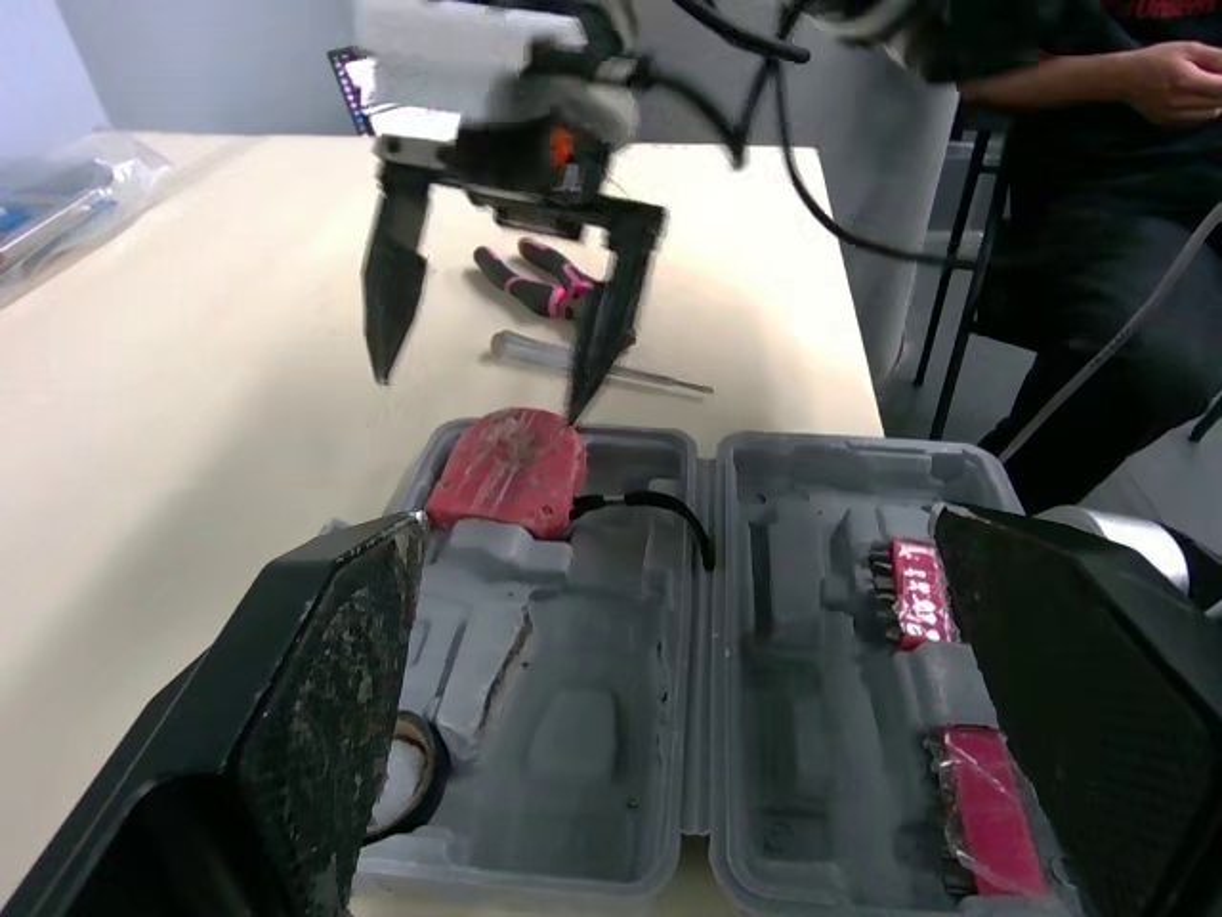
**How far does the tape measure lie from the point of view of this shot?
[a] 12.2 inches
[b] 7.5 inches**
a

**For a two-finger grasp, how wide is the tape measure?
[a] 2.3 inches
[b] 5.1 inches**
a

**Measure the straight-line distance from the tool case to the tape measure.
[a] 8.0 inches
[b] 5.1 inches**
b

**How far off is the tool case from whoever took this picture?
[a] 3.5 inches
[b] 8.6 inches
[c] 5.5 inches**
b

